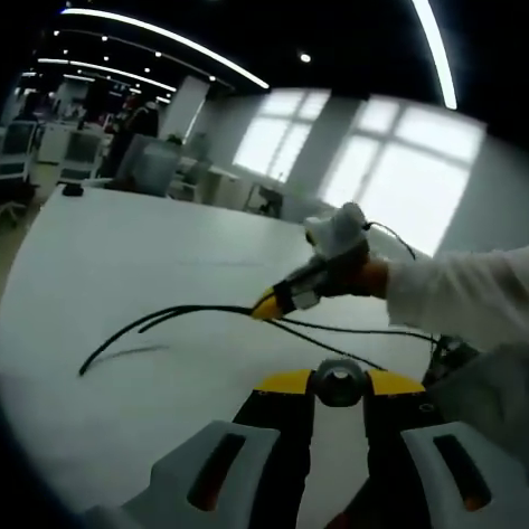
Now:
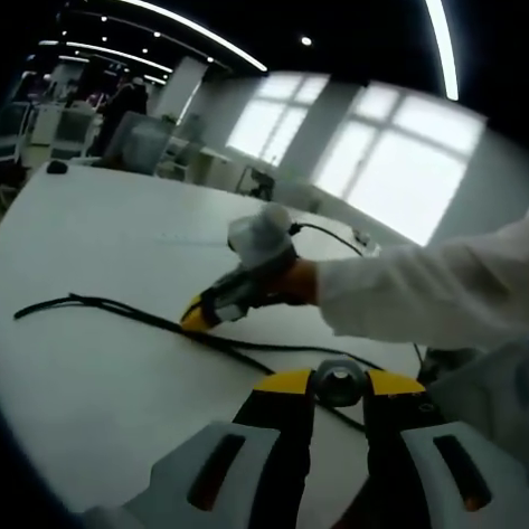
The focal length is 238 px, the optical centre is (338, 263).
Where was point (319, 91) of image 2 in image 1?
[321, 106]
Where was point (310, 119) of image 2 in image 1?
[314, 134]
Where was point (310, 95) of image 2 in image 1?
[312, 111]
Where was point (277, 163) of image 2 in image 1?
[284, 180]
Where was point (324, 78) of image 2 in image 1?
[326, 94]
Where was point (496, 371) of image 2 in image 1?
[492, 371]
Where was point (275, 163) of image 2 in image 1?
[282, 180]
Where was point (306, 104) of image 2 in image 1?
[310, 120]
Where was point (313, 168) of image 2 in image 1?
[320, 183]
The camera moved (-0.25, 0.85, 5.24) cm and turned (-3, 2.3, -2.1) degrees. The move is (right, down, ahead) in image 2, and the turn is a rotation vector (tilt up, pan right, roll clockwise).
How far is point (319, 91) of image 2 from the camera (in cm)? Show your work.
In image 1: (321, 106)
Lens distortion: too large to triangulate
Estimated depth: about 287.5 cm
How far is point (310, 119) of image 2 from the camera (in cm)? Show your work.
In image 1: (314, 134)
Lens distortion: too large to triangulate
Estimated depth: about 295.2 cm
